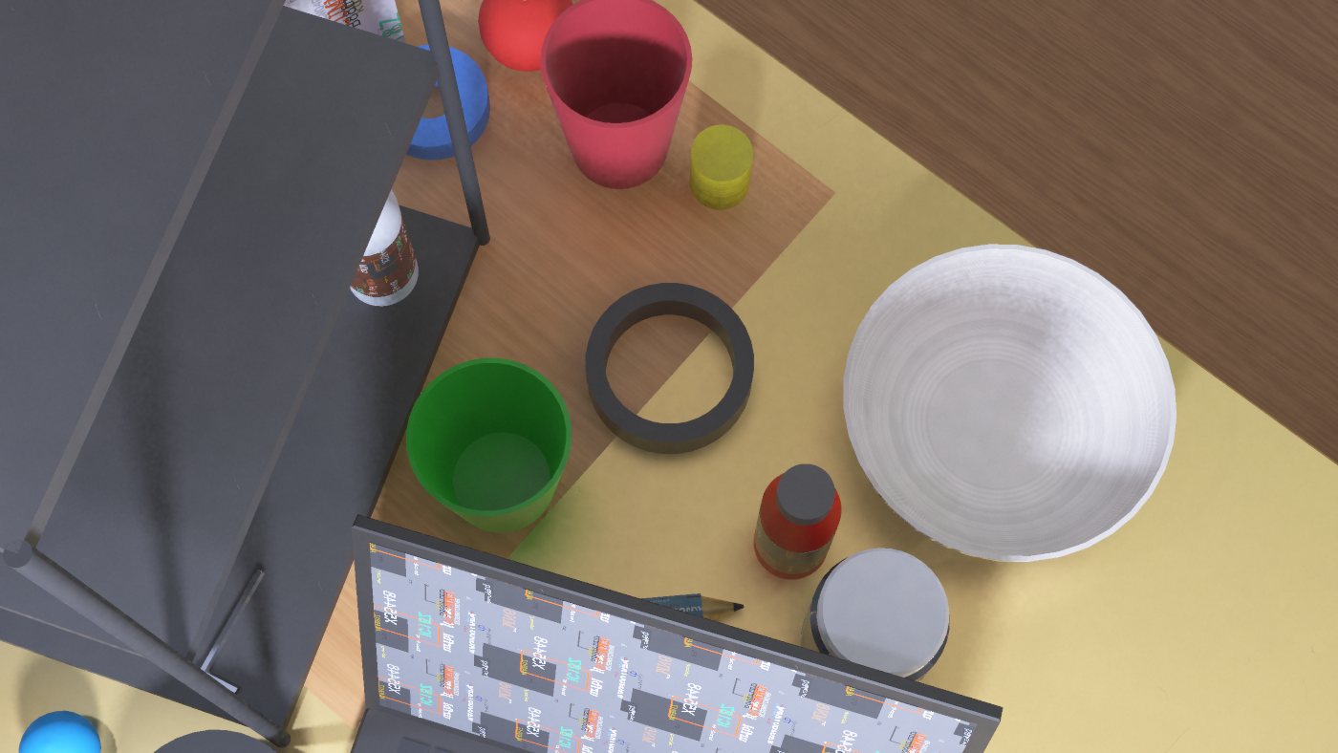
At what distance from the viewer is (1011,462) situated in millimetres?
1086

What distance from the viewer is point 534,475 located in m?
1.081

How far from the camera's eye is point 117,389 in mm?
856

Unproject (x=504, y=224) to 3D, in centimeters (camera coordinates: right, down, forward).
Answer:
(-10.1, -9.3, 113.6)

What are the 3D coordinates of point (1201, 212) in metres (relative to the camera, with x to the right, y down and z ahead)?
(0.618, -0.190, 2.155)

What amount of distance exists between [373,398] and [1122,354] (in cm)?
43.8

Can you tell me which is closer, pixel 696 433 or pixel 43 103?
pixel 43 103

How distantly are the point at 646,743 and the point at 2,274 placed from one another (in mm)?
455

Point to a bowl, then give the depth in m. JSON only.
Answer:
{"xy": [1009, 402], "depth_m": 1.098}

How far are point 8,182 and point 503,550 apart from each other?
1.558 ft

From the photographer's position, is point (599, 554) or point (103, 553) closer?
point (103, 553)

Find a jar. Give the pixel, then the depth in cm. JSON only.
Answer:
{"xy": [879, 613], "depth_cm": 96.4}

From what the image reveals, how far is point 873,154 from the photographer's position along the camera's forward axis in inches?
45.39

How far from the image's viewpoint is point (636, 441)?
1080 mm

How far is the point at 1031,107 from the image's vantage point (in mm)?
2196

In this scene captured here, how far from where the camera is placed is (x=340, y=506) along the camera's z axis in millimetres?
1066

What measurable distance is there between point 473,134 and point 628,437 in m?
0.217

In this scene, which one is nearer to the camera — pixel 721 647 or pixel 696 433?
pixel 721 647

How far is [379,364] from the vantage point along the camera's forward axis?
1.094 metres
